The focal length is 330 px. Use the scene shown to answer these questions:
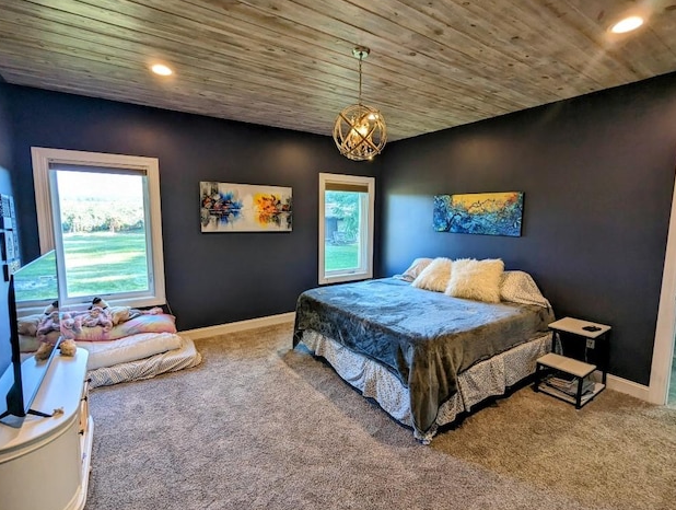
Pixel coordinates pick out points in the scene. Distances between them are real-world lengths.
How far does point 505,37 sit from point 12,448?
3163mm

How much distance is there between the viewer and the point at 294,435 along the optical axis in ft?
7.33

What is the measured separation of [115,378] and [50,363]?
968mm

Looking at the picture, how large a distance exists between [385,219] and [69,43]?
4.02m

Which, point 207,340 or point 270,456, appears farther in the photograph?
point 207,340

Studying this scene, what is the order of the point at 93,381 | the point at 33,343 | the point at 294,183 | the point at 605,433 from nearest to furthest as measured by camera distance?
the point at 33,343
the point at 605,433
the point at 93,381
the point at 294,183

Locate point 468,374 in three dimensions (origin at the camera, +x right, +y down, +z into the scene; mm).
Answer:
(942, 862, 2411)

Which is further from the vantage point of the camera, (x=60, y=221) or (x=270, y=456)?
(x=60, y=221)

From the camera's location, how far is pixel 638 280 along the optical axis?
2.74 m

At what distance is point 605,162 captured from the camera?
288cm

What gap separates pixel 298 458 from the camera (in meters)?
2.02

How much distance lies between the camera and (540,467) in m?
1.95

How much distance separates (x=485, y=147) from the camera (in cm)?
380

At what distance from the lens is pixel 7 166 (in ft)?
8.77

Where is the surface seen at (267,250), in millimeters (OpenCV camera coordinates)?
(-922, -66, 4379)

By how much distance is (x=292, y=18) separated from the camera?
183 centimetres

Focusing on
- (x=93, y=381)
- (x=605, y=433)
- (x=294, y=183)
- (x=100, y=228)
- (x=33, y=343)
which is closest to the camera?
(x=33, y=343)

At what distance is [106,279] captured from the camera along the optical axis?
3.50 meters

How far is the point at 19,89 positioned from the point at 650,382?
5817 millimetres

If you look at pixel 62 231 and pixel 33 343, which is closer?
pixel 33 343

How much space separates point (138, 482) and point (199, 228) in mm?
2614

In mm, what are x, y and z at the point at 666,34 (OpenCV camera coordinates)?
(1932, -1295, 1959)

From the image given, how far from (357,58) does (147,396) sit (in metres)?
3.02
